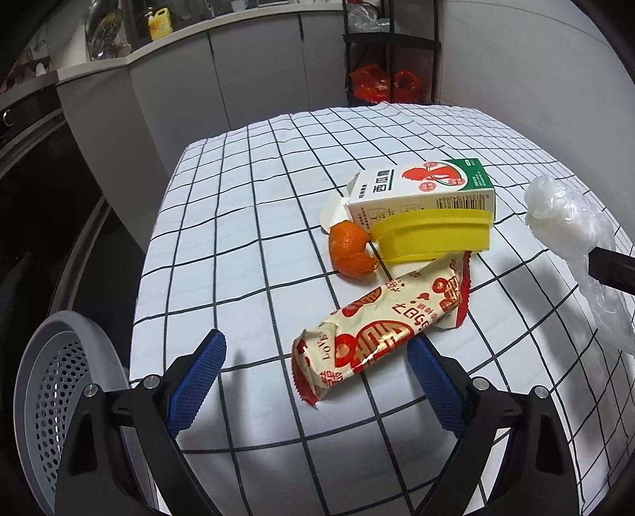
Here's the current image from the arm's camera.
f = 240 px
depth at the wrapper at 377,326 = 10.1 centimetres.
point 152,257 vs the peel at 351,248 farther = Point 152,257.
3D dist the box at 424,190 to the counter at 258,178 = 17.8 centimetres.
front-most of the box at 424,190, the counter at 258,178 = The box.
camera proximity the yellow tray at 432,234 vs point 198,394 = Point 198,394.
